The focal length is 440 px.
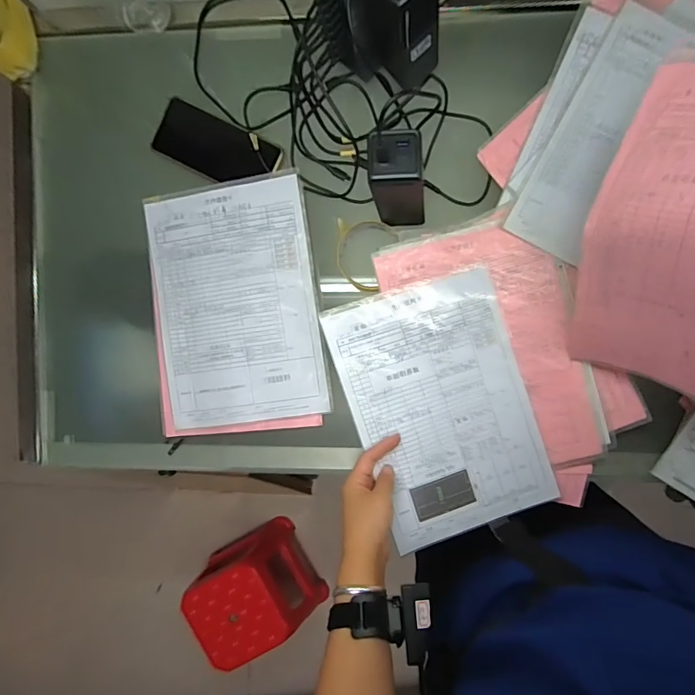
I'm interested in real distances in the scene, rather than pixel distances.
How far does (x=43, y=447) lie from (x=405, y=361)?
0.52 metres

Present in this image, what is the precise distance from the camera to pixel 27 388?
0.67 m

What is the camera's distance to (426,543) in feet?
1.63

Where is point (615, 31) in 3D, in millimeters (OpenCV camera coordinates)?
(318, -366, 522)

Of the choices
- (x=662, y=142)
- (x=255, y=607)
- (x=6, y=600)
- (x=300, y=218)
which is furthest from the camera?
(x=6, y=600)

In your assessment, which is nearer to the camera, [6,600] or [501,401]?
[501,401]

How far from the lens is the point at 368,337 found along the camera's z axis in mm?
538

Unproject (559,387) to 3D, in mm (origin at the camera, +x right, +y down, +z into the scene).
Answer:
(264, 51, 510)

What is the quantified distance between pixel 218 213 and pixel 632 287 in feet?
1.63

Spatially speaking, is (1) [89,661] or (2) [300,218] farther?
(1) [89,661]

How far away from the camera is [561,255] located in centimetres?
53.5

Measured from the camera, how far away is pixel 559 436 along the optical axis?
1.660ft

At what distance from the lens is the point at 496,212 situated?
541mm

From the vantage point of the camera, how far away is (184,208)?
2.053 ft

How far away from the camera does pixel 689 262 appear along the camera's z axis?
357mm

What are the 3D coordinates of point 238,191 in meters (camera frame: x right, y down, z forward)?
(-0.130, -0.192, 0.604)

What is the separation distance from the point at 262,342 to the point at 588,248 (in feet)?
1.31

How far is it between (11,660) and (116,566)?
468 mm

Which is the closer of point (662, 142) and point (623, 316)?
point (662, 142)

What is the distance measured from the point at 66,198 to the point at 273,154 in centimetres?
31.3

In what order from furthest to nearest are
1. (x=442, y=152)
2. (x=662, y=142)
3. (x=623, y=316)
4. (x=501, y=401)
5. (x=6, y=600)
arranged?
(x=6, y=600), (x=442, y=152), (x=501, y=401), (x=623, y=316), (x=662, y=142)

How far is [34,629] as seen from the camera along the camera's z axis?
184.6cm

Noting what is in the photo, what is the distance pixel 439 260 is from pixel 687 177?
10.16 inches
